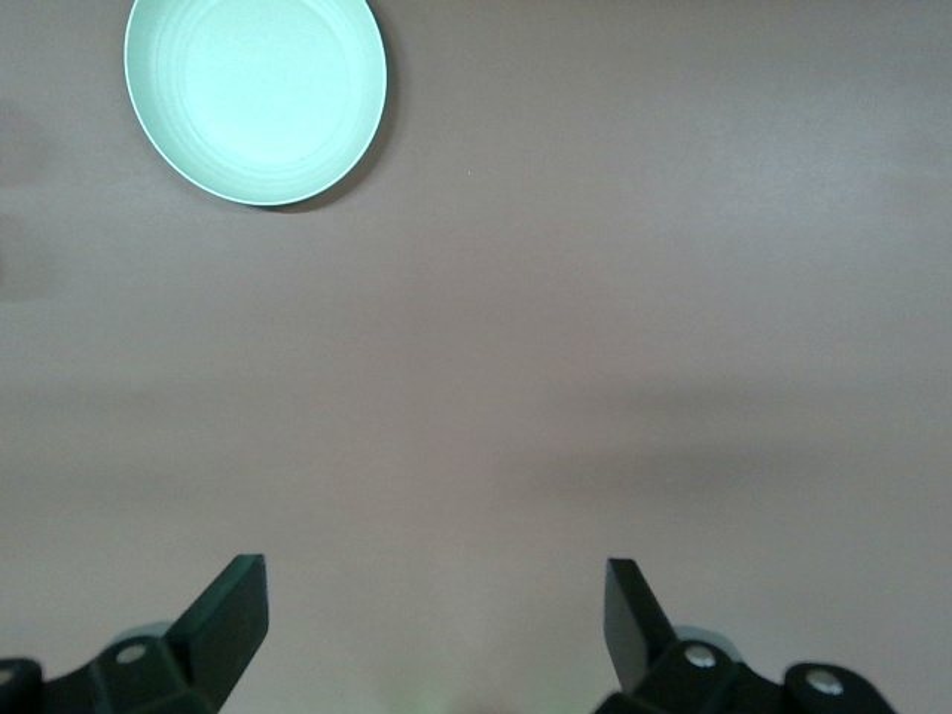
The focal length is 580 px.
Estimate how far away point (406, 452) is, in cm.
59.7
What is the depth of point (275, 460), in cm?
59.3
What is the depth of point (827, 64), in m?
0.54
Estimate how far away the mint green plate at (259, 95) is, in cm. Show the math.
Real span ≈ 22.0 cm
Opposite edges: (133, 102), (383, 102)
Apparent span = 383 - 133 = 250 px
Distance = focal length · real span / apparent span = 580 · 22.0 / 250 = 51.0 cm
